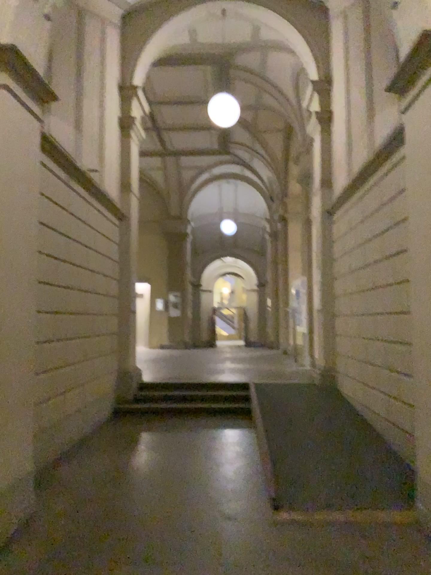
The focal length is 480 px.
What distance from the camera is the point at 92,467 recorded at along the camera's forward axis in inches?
174

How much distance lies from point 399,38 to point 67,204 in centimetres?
334

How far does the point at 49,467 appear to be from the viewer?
437 centimetres

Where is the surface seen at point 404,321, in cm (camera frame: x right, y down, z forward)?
(176, 37, 446)

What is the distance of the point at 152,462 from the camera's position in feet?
14.9

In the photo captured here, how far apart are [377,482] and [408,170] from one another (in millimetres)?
2450

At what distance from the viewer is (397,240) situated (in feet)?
14.8

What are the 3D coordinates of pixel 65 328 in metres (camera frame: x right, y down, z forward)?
(-1.50, 0.47, 4.82)

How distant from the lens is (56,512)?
3414 mm

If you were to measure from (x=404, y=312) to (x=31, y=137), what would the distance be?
3.51 metres

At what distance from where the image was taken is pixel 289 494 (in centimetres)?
370

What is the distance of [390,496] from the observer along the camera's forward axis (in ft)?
11.9

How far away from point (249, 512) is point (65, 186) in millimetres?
3470

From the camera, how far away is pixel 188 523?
325 cm

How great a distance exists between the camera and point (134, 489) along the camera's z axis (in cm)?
386

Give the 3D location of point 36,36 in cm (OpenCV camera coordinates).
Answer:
(-124, -171, 334)

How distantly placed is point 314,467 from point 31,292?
9.20ft
